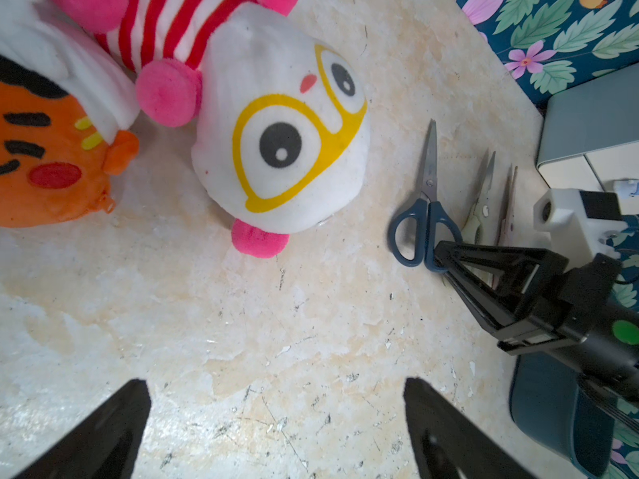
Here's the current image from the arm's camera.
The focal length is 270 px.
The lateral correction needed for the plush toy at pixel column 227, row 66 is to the left.
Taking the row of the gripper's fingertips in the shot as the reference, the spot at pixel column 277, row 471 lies below it.
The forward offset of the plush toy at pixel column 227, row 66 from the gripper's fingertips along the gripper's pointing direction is 9.2 cm.
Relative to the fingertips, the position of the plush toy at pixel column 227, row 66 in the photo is higher.
